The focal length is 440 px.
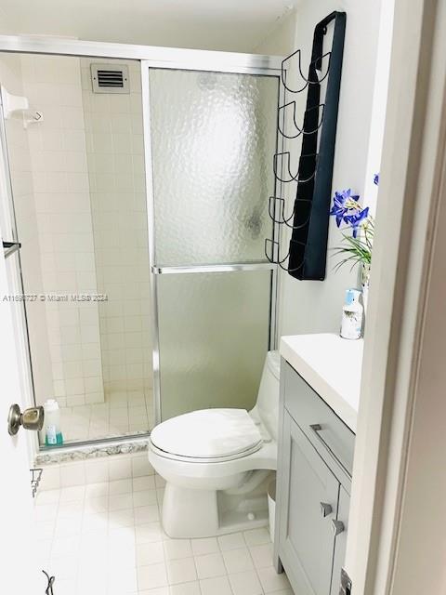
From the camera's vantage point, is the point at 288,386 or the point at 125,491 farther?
the point at 125,491

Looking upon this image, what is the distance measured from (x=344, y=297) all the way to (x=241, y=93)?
3.54ft

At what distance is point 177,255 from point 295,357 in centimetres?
98

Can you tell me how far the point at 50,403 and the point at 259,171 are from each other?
159 centimetres

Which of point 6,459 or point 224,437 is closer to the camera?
point 6,459

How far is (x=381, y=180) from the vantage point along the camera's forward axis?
0.49 m

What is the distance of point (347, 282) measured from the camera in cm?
170

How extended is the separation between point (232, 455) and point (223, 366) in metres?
0.66

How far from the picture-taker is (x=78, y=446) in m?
2.32

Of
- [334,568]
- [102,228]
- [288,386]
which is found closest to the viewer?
[334,568]

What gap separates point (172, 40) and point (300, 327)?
5.51ft

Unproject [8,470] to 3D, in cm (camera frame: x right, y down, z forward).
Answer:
(-42, 34, 88)

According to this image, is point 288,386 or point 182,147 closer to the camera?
point 288,386

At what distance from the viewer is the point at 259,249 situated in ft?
7.52

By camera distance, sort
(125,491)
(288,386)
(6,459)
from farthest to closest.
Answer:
(125,491), (288,386), (6,459)

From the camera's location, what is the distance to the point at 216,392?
243cm

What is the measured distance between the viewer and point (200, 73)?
199 cm

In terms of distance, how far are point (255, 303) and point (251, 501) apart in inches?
37.9

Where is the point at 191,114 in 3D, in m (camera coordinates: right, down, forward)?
(-0.14, -0.83, 2.02)

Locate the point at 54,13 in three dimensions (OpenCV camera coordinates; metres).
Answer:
(-0.78, -1.31, 2.05)

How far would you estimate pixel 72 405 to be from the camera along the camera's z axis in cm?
289

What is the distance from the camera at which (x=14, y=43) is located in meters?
1.81

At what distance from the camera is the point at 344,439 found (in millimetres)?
1101
